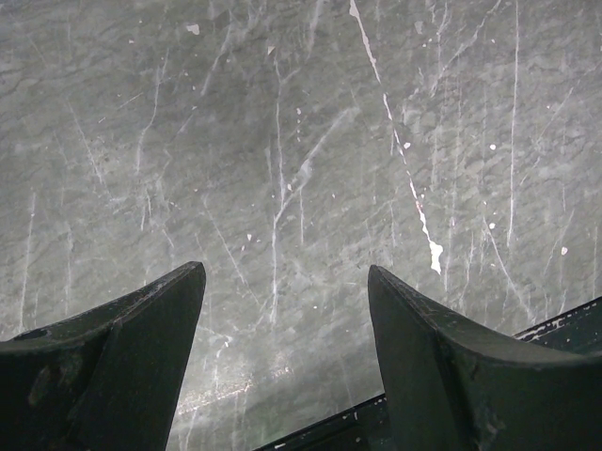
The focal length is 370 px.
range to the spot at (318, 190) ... 39.7 cm
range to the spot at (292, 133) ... 39.3 cm
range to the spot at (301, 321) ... 39.0 cm
